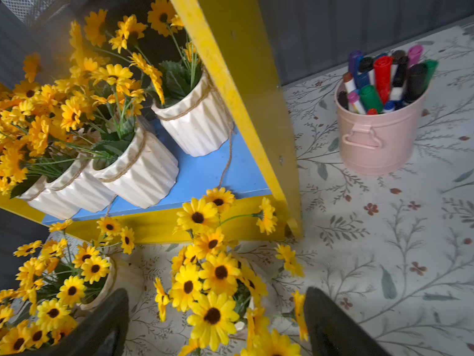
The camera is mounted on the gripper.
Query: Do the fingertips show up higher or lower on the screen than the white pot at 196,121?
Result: The fingertips are lower in the image.
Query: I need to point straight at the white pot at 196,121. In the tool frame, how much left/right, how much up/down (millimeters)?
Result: Aligning the claw with the white pot at 196,121 in the end effector's frame takes 32 mm left and 36 mm up.
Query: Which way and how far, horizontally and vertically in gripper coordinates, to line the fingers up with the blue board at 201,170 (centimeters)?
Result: The gripper should go 3.0 cm left and 2.8 cm down.
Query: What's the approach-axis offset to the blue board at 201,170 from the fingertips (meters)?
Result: Looks like 0.204 m.
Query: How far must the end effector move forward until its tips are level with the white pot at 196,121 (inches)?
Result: About 7.8 in along the axis.
